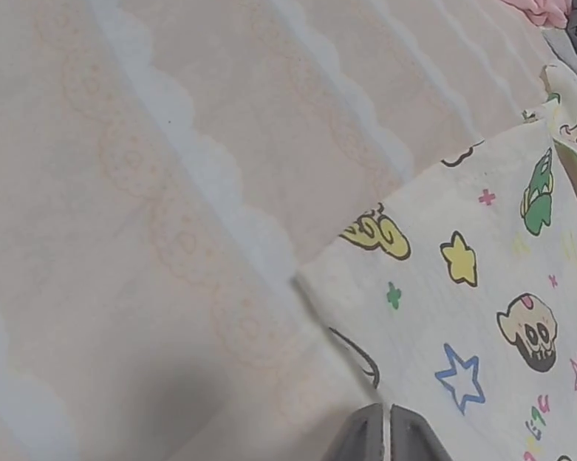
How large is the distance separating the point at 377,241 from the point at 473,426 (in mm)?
76

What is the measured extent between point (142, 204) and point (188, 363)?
45 millimetres

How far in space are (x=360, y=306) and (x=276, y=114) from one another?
75mm

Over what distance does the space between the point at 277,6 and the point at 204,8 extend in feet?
0.121

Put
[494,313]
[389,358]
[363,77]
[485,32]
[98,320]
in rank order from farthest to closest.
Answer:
[485,32]
[363,77]
[494,313]
[389,358]
[98,320]

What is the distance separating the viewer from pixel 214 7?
0.146 m

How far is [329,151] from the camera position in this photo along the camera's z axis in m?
0.144

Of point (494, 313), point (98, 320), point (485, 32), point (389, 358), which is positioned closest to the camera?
point (98, 320)

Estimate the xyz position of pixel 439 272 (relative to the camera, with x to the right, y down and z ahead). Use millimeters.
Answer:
(57, 16, 137)

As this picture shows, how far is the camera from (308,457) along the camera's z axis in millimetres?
101

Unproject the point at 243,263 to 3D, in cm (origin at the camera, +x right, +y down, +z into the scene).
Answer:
(-1.3, 1.0, 11.5)

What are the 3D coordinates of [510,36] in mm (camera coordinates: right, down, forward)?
(202, -187, 295)

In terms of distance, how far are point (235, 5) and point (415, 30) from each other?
0.121 metres

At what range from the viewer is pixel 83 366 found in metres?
0.091

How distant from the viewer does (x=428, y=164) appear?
0.546 feet

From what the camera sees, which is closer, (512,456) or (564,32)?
(512,456)

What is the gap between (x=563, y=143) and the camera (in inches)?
8.94

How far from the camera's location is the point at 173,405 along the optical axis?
3.73 inches

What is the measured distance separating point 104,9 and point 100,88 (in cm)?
3.5

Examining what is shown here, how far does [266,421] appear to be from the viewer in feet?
0.330

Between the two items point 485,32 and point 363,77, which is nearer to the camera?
point 363,77

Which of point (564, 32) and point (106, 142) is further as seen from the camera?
point (564, 32)

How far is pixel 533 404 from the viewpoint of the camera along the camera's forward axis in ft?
0.433
